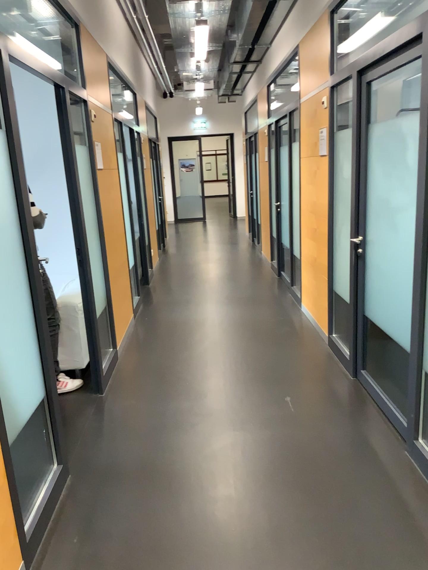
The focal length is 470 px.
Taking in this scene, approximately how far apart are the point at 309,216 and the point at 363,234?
1.29 m

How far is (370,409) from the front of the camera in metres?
2.98

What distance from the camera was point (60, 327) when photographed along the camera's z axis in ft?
11.3

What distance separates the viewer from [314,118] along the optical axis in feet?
13.6

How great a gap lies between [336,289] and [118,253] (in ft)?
6.24

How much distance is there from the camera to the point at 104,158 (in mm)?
3621

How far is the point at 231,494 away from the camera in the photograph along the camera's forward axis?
228 cm

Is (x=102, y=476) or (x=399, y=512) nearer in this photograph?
(x=399, y=512)

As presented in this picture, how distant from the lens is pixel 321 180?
3.99 metres

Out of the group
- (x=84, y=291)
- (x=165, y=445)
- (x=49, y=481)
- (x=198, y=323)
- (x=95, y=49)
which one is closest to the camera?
(x=49, y=481)

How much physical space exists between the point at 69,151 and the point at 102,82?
654mm

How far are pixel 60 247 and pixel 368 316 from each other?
2.64 metres

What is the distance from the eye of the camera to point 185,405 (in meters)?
3.14

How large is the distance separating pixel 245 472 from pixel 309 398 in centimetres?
89

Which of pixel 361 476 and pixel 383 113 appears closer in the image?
pixel 361 476

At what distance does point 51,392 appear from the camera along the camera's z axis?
2.31 metres

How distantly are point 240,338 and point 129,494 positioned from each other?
2169 mm

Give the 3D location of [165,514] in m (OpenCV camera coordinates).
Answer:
(-0.22, 1.08, 2.18)

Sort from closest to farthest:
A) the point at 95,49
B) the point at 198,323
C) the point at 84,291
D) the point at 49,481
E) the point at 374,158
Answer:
the point at 49,481 → the point at 374,158 → the point at 84,291 → the point at 95,49 → the point at 198,323

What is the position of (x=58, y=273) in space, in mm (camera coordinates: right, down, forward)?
(-1356, -43, 4145)

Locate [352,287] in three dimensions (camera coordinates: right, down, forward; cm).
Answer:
(96, 6, 327)

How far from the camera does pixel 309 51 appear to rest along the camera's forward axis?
14.0 feet
